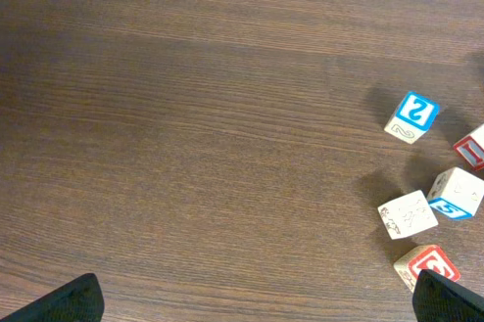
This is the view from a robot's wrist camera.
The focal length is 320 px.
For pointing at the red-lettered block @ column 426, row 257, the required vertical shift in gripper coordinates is down.
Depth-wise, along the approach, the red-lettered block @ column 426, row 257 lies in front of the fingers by 12.3 centimeters.
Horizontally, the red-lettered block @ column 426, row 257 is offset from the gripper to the right.
